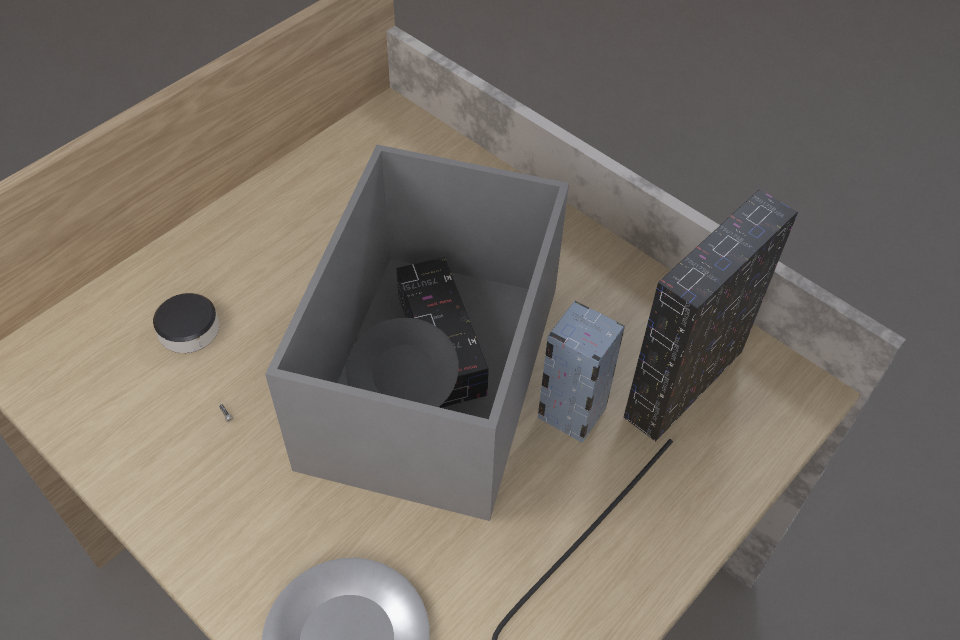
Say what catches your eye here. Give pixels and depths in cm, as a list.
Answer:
- can [186,323]: 133.7 cm
- plate [404,361]: 125.7 cm

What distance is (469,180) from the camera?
1283 mm

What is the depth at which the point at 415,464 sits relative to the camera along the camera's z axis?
1.140 m

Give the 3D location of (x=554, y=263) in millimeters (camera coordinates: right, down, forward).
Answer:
(100, -76, 1305)

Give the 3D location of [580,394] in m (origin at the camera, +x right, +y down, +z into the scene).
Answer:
(0.123, 0.091, 1.196)

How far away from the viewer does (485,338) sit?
1.370 metres

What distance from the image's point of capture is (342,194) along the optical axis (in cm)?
153.9

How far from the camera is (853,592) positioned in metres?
1.861

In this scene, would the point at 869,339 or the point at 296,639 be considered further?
the point at 869,339

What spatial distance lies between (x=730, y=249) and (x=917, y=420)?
1227 millimetres

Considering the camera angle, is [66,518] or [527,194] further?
[66,518]

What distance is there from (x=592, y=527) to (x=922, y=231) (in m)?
1.638

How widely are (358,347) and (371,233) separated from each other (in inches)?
6.63

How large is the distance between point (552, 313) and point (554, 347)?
24.9 centimetres

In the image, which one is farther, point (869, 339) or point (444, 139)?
point (444, 139)

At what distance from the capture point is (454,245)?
1393 mm

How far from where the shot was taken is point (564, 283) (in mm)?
1437

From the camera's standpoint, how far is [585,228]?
4.936 ft
